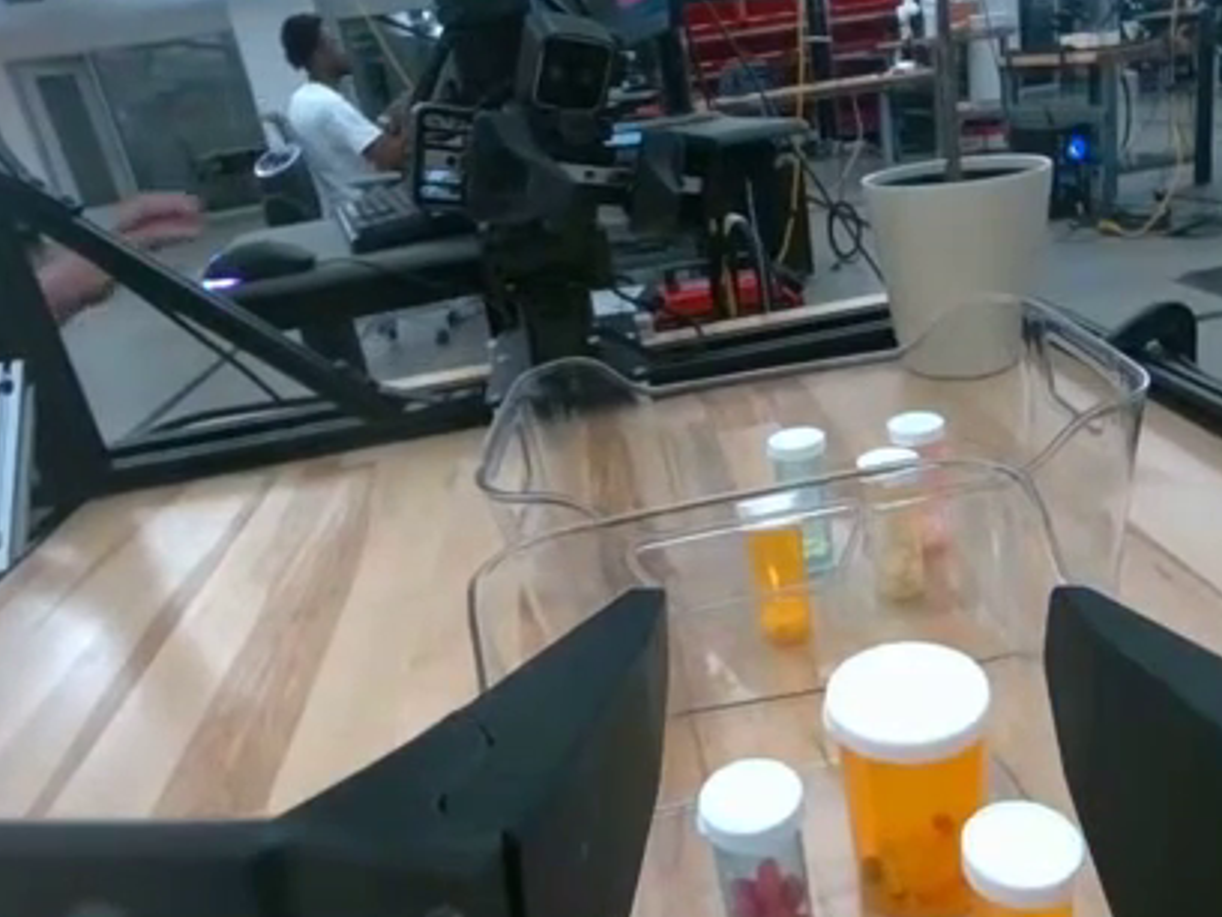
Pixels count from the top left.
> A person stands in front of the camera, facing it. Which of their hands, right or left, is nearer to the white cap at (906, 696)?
left
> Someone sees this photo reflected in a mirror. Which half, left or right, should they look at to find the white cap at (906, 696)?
left
